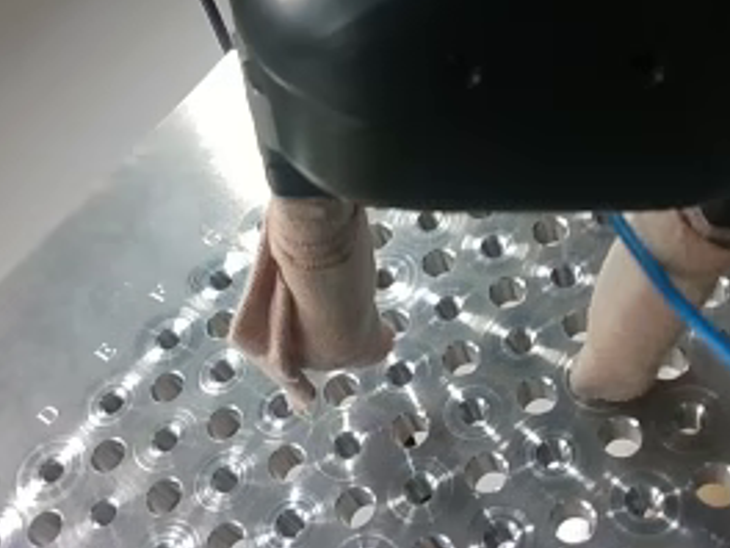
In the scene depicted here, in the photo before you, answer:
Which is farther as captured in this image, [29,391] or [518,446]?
[29,391]

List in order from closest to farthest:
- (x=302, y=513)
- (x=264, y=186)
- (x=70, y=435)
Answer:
(x=302, y=513)
(x=70, y=435)
(x=264, y=186)

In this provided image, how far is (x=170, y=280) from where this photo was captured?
22.9 cm

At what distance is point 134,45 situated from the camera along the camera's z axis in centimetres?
151.9

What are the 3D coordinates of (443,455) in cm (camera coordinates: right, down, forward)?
(1.7, 3.8, 17.6)

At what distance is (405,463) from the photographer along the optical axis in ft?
0.582

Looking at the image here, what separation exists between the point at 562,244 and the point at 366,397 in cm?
5.9

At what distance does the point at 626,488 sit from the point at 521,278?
5.7 centimetres

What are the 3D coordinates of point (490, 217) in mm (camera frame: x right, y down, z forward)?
(31, -14, 208)

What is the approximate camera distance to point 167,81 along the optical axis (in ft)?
4.691

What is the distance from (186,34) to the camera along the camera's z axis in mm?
1492

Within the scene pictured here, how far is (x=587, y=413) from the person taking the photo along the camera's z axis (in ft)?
0.562

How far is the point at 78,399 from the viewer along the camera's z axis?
0.214 metres

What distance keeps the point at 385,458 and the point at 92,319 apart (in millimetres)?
94

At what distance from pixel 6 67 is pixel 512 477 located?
162.7 centimetres

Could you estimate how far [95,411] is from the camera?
0.210 metres

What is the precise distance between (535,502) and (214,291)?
101mm

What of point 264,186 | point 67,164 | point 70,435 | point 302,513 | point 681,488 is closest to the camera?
point 681,488

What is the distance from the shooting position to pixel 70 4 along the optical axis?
1.663 metres

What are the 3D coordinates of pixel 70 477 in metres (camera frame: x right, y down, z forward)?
(-0.068, 0.047, 0.201)

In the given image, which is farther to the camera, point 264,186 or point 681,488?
point 264,186

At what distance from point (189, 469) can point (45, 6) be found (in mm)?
1684
